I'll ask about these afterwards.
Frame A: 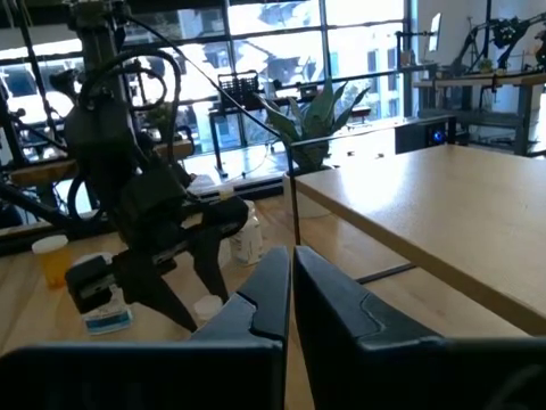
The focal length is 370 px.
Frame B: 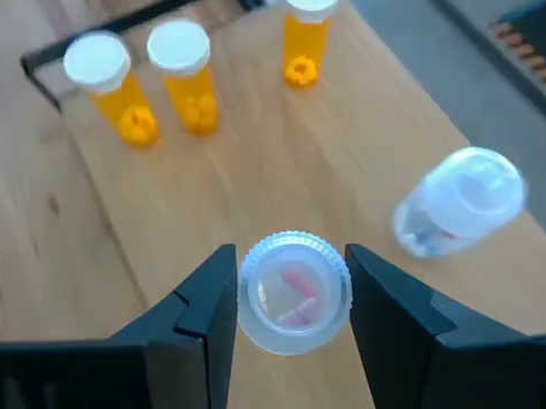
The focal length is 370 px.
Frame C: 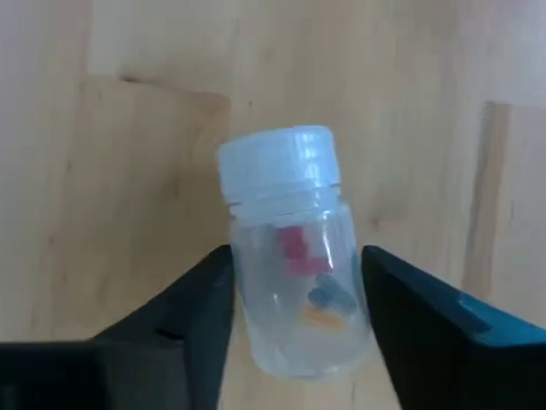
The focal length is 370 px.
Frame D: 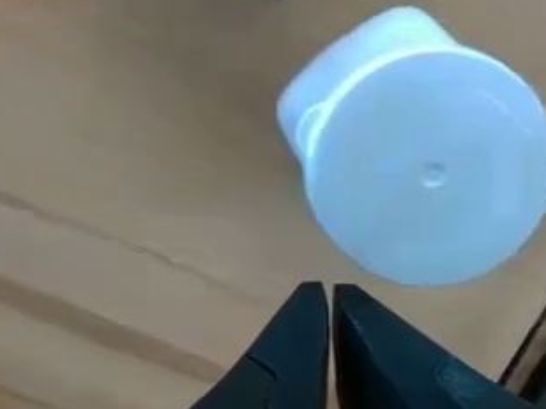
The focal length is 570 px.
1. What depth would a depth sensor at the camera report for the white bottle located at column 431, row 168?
103 mm
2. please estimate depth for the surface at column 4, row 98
180 mm
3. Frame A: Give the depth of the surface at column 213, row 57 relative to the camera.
3349 mm
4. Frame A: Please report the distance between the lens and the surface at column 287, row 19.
3400 mm
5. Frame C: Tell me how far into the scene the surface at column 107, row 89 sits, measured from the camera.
112 mm
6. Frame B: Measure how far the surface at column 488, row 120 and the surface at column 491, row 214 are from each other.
1482 mm
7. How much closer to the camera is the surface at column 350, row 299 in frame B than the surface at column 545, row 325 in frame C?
40 mm
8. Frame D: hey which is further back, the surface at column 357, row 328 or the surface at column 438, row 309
the surface at column 438, row 309
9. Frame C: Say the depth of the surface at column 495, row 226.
134 mm
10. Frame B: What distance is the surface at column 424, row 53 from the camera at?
1510 mm
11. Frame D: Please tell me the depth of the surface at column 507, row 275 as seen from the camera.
185 mm
